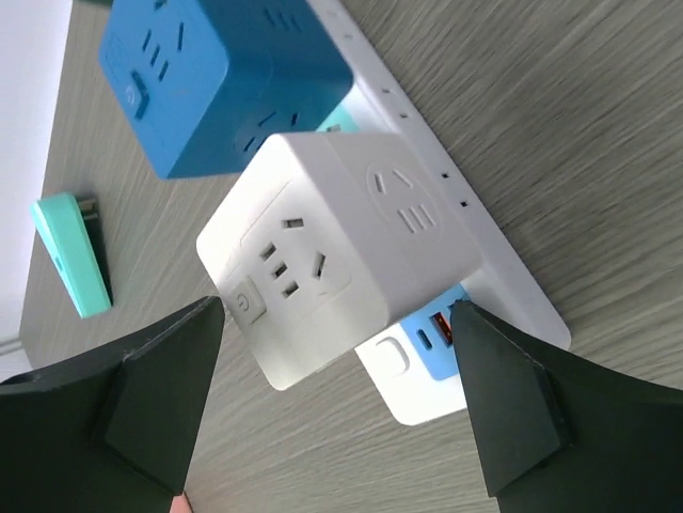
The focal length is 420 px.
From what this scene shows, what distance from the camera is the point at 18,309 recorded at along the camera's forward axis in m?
0.767

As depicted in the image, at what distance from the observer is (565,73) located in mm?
140

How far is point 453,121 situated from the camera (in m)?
0.168

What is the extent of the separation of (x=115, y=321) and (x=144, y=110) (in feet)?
1.289

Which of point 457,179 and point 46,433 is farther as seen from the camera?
point 457,179

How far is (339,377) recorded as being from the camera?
9.78 inches

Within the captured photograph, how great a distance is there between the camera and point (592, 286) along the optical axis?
5.89 inches

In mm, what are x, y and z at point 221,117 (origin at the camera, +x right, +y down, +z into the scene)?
(-38, -44, 131)

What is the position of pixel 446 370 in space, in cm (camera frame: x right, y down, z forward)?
(4.0, 4.4, 16.1)

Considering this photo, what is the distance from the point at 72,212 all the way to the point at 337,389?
315 millimetres

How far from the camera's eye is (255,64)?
0.122 metres

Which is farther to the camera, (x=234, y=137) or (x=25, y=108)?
(x=25, y=108)

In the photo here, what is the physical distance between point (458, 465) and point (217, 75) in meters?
0.203

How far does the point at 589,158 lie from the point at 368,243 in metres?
0.089

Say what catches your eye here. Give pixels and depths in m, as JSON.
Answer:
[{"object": "white cube plug", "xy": [342, 246], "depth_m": 0.105}, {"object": "blue cube", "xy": [219, 74], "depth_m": 0.118}]

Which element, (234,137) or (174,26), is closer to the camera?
(174,26)

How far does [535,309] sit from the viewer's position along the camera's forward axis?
0.146m

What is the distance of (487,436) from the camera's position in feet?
0.362
